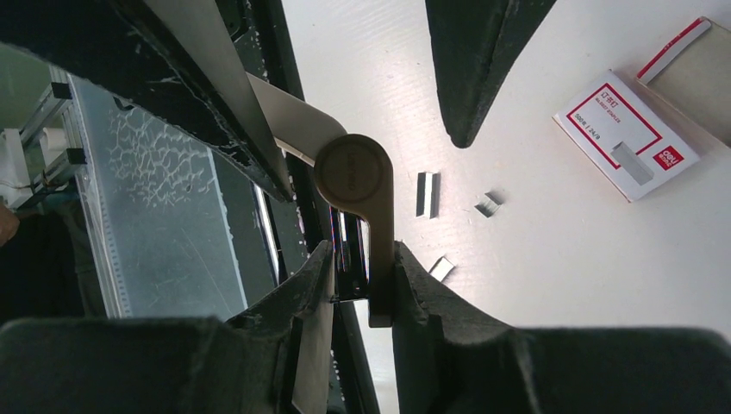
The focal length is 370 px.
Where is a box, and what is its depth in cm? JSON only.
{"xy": [640, 154], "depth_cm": 20.5}
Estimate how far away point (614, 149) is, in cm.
21.1
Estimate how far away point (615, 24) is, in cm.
21.4
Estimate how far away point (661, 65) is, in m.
0.201
